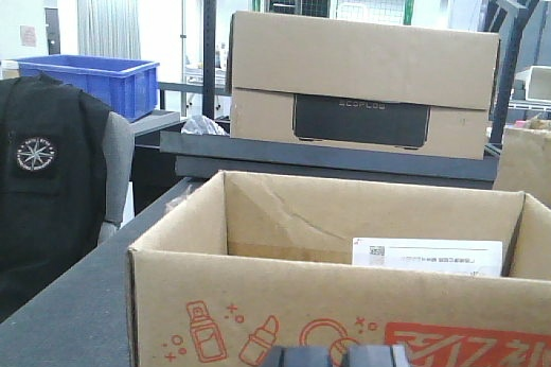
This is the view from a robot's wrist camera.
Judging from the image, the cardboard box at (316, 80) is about 453 millimetres long.
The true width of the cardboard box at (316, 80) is 207 millimetres.
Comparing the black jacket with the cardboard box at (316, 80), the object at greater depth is the black jacket.
